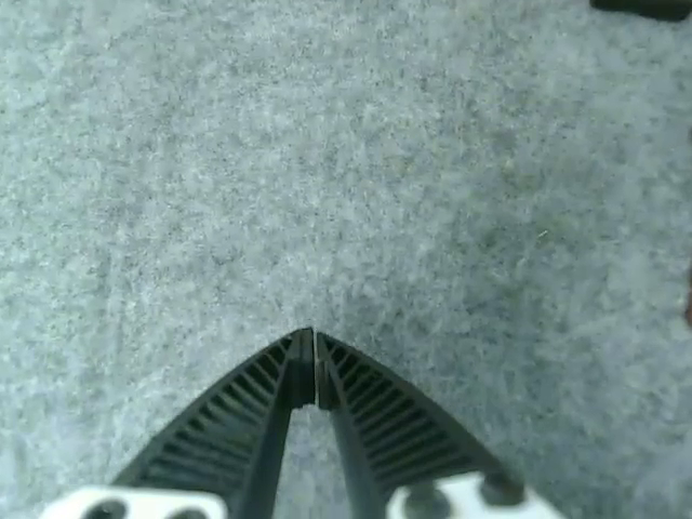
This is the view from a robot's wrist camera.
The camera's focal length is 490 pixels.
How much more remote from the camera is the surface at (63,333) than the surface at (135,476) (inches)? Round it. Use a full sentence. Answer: The camera's distance to the surface at (63,333) is greater than its distance to the surface at (135,476) by 3 in.
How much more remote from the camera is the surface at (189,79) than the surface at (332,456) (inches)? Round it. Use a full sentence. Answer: The camera's distance to the surface at (189,79) is greater than its distance to the surface at (332,456) by 2 in.
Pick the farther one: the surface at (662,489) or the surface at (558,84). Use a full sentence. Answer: Seen from the camera, of the surface at (662,489) and the surface at (558,84) the further one is the surface at (558,84).
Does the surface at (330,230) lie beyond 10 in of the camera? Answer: no
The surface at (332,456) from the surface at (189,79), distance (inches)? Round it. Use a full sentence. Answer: A straight line from the surface at (332,456) to the surface at (189,79) would be 6 in long.
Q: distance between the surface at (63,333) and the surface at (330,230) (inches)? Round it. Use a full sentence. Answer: As the crow flies, the surface at (63,333) to the surface at (330,230) is 4 in.
